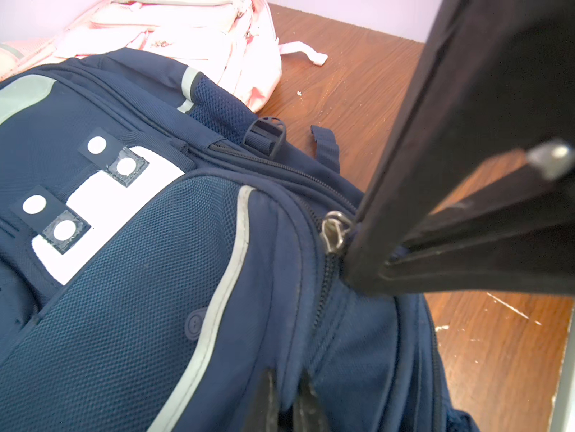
For my depth test, please say which of the point at column 404, row 45 and the point at column 74, row 400 is the farther object. Answer in JSON.
Answer:
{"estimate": "point at column 404, row 45"}
The point at column 248, row 141 closer than the point at column 30, row 40? Answer in JSON.
Answer:
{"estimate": true}
How far is the point at column 248, row 141 away from the point at column 303, row 394, in centimeters? Answer in JSON.
Answer:
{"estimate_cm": 18}
Has the point at column 481, row 391 got more than 40 cm of space between it and the camera? Answer in JSON.
Answer:
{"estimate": false}
camera to the point at column 303, row 394 distance pls
(Unit: centimeters) Answer in JSON.
Answer:
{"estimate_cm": 7}
